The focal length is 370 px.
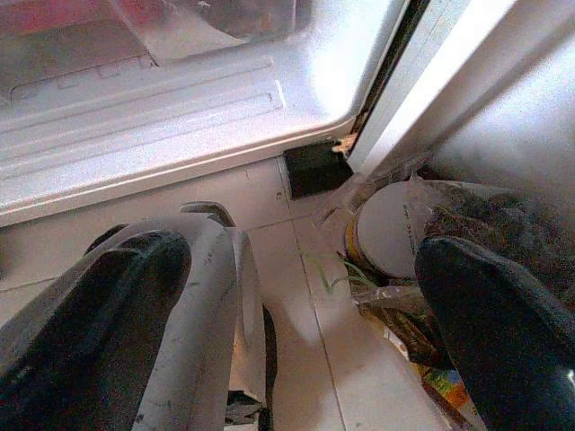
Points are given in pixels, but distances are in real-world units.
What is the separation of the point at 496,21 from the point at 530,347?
0.481 ft

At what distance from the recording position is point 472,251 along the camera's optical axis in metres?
0.083

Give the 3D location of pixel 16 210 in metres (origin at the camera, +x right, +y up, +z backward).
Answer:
(-0.334, 0.002, -0.447)

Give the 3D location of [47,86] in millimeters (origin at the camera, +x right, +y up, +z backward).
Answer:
(-281, 147, -424)

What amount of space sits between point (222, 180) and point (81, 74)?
0.693ft

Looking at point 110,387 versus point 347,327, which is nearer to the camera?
point 110,387

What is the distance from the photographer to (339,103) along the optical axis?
40.0 centimetres

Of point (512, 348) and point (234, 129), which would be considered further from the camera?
point (234, 129)

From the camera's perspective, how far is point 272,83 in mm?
424

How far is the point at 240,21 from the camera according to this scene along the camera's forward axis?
40.1 centimetres

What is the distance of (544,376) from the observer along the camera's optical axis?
0.060 m

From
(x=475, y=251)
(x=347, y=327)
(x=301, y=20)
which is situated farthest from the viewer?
(x=347, y=327)

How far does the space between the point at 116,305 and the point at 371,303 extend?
231 millimetres

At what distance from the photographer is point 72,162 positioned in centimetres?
43.0

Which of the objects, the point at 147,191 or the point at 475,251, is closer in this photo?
the point at 475,251

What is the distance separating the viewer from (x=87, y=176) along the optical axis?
428 millimetres

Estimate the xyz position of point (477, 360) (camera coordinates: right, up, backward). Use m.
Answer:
(0.041, -0.032, -0.077)

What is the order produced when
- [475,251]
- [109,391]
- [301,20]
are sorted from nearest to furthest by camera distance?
[109,391] < [475,251] < [301,20]

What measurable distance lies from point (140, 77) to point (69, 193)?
0.164m

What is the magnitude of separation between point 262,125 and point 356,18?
16.9 centimetres

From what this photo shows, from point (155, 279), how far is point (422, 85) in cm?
20.3

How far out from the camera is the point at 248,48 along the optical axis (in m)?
0.431

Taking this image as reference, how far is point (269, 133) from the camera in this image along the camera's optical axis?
1.375ft
